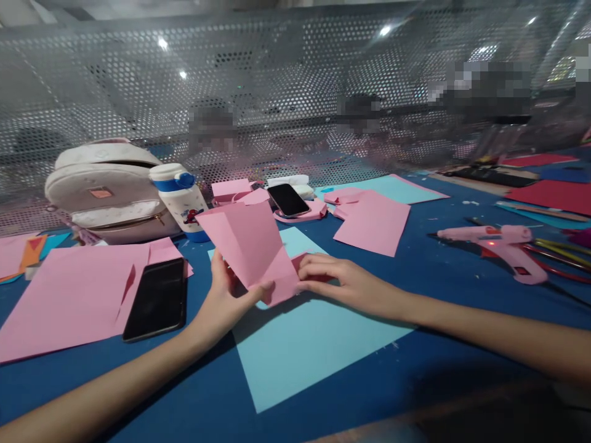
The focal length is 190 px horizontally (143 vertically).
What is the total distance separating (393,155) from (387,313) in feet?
2.769

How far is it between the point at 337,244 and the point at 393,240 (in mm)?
109

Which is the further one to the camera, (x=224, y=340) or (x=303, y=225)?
(x=303, y=225)

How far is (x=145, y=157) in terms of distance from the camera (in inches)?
13.21

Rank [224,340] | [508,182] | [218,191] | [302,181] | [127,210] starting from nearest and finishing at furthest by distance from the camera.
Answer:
[224,340] < [127,210] < [218,191] < [302,181] < [508,182]

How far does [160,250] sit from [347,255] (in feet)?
1.232

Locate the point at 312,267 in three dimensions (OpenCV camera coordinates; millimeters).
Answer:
(20, 78, 253)

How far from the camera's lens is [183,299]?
281 mm

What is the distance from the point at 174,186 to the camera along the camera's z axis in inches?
12.05

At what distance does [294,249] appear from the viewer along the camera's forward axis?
1.253 ft

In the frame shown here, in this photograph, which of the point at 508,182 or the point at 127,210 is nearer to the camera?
the point at 127,210

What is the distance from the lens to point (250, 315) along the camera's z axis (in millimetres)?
264

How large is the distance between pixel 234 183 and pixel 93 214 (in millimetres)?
326

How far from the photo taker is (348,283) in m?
0.236

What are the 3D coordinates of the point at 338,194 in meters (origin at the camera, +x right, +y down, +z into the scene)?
(0.107, -0.092, 0.515)

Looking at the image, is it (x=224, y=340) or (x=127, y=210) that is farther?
(x=127, y=210)

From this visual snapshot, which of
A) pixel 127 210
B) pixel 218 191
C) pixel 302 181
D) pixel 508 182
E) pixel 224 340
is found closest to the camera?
pixel 224 340

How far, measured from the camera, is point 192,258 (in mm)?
382

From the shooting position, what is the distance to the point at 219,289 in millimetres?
236

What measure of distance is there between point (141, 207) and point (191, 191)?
0.119 m

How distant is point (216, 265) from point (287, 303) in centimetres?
12.7

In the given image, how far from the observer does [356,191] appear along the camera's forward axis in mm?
530

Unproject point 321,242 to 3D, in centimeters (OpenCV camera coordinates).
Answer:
(5.2, 5.6, 41.0)
